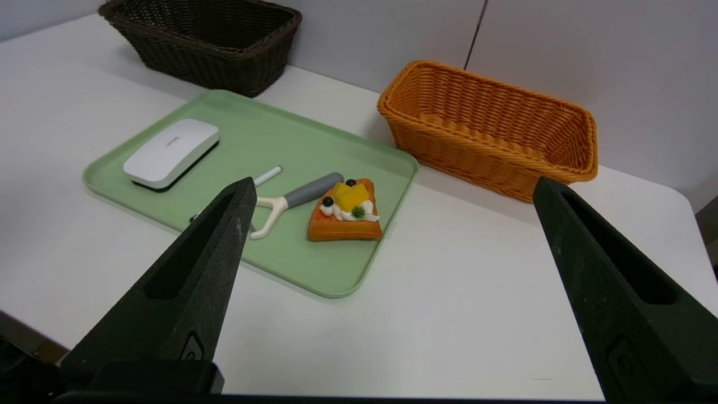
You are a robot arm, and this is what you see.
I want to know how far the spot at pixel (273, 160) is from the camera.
Close to 514 mm.
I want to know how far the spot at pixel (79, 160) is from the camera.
Close to 475 mm.
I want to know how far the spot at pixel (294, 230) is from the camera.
Close to 432 mm.
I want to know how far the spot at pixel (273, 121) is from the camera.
Close to 578 mm.
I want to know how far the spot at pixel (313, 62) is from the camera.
Close to 700 mm.
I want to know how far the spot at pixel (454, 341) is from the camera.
Close to 361 mm.
